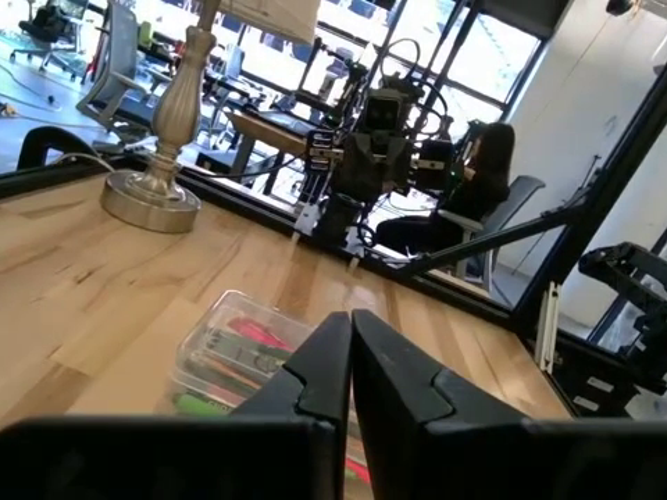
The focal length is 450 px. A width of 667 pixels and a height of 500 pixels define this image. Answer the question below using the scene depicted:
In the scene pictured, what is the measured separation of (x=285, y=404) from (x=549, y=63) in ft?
15.613

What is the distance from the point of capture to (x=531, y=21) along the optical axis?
4.453 metres

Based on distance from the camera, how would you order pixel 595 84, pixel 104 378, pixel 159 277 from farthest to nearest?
pixel 595 84
pixel 159 277
pixel 104 378

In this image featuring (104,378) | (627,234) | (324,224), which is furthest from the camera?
(627,234)

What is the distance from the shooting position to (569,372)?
0.819 meters

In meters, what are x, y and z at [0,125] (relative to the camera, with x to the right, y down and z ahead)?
(-2.336, -0.872, 3.020)

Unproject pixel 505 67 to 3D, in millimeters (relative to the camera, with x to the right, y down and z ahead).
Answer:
(1617, -1729, 4338)

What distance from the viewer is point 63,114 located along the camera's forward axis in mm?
3555

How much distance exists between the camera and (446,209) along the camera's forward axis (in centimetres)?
233.0

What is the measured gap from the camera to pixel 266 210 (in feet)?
2.636

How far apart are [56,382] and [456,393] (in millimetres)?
308

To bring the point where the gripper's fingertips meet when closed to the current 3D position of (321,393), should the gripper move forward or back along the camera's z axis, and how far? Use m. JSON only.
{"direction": "back", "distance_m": 0.045}

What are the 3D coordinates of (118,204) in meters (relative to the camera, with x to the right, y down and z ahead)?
(-0.270, -0.056, 0.550)

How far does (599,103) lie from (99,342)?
4.548 meters

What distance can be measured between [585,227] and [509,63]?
163.96 inches

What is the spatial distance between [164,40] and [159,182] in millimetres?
3492

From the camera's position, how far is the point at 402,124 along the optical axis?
0.588 metres

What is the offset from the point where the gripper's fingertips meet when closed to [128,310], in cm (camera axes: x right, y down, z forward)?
(-18.9, 3.4, 28.4)

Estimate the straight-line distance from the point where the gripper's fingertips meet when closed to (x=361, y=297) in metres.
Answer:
0.547

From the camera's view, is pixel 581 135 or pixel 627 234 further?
pixel 581 135

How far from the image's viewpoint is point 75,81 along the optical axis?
446.5cm

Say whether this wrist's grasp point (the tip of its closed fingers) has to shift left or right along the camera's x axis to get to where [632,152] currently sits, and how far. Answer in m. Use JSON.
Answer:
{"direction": "right", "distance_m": 0.451}

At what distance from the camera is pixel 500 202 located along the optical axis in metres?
2.291

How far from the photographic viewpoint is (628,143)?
704 mm

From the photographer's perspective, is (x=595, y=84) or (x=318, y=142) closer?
(x=318, y=142)

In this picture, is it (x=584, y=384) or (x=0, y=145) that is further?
(x=0, y=145)

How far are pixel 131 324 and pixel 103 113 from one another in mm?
2879
